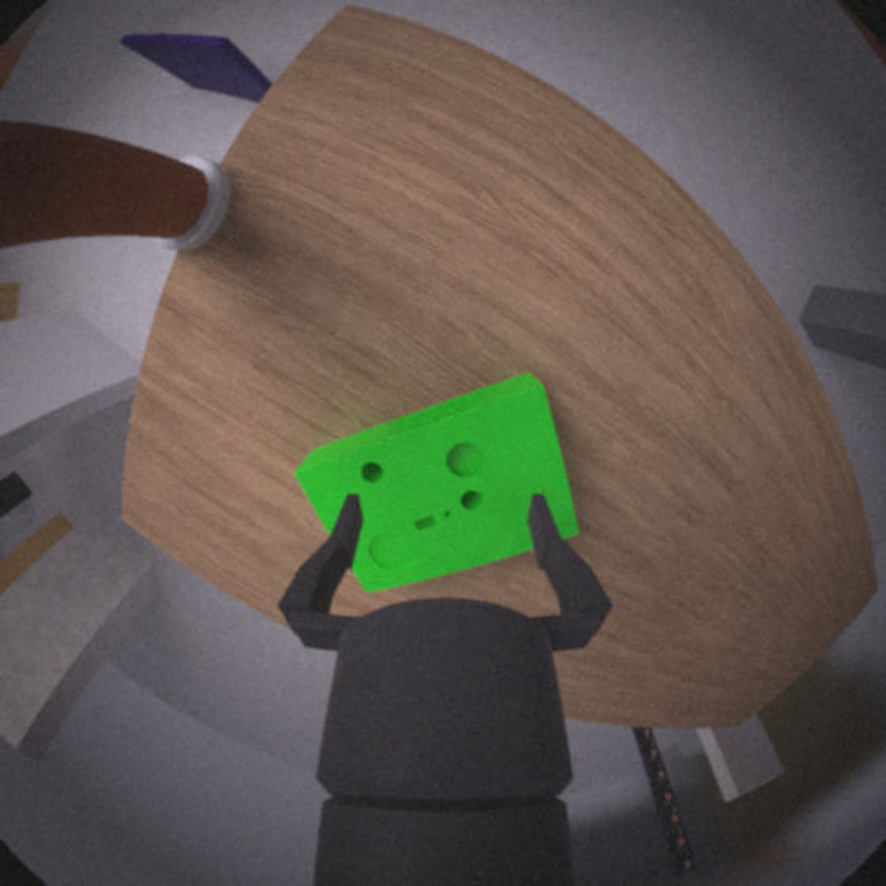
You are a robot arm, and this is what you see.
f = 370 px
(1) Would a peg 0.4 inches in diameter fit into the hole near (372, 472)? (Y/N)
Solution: Y.
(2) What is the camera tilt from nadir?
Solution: 22°.
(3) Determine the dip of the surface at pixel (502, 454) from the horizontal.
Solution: 0°.
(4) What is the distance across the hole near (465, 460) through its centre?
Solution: 1.1 inches.
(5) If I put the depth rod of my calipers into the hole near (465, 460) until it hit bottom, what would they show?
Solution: 0.3 inches.
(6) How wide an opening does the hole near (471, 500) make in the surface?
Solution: 0.7 inches.
